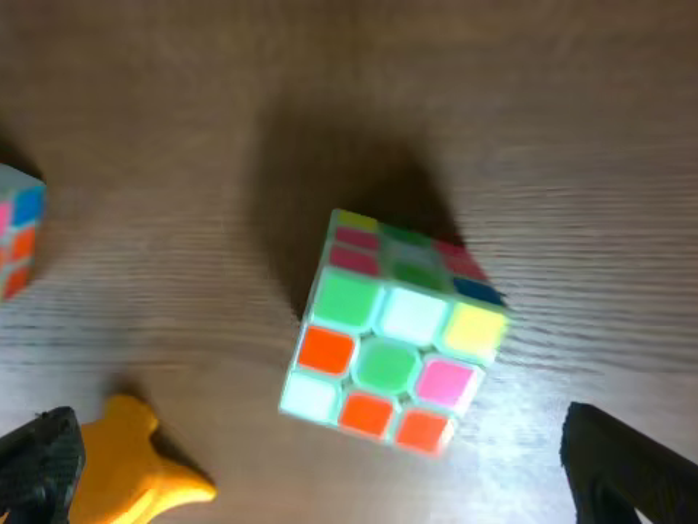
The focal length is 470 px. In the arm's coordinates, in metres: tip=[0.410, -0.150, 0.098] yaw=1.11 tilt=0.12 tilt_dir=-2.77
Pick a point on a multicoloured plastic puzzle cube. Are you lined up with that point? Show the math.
Multicoloured plastic puzzle cube: pixel (406, 319)
Going straight down, the gripper lands at: (324, 324)
Offset right in the image ≈ 0.023 m
Offset up in the image ≈ 0.004 m
Image right, in the arm's axes = (cos(yaw), sin(yaw)) = (cos(1.11), sin(1.11)) = (0.445, 0.896)
Image up, in the arm's axes = (-sin(yaw), cos(yaw)) = (-0.896, 0.445)
Move = offset right × image right + offset up × image up = 0.023 × (0.445, 0.896) + 0.004 × (-0.896, 0.445) = (0.007, 0.022) m
Target = tip + move = (0.410, -0.150) + (0.007, 0.022) = (0.417, -0.128) m
Distance to move = √(0.007² + 0.022²) = 0.023 m
Lined up (within 0.02 m)? 0.023 ≥ 0.02, so no
